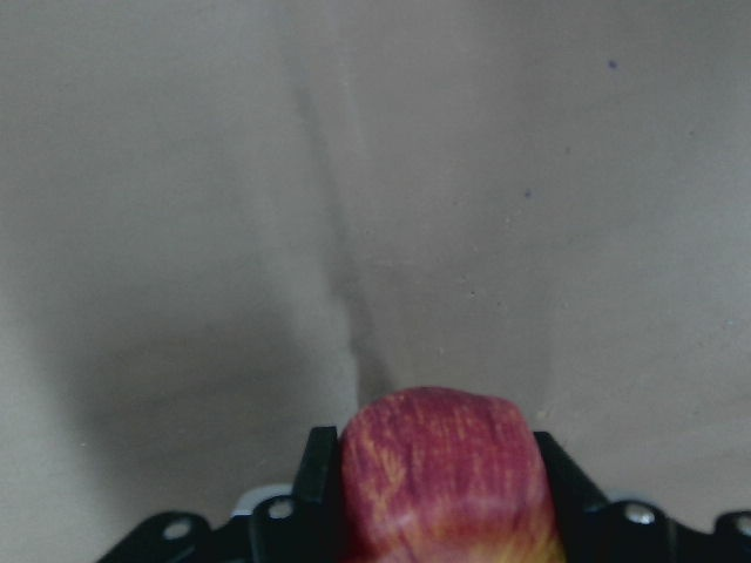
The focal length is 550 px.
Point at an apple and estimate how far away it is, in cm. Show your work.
Position in the image: (444, 480)
Edge pixels: (342, 475), (545, 475)
Size in pixels = 545 − 342 = 203 px
Physical size ≈ 4.8 cm
Distance = focal length × physical size ÷ size in pixels = 550 × 4.8 ÷ 203 = 13.0 cm
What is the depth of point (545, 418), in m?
0.198
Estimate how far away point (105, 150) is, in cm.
17.3
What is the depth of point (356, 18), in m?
0.169
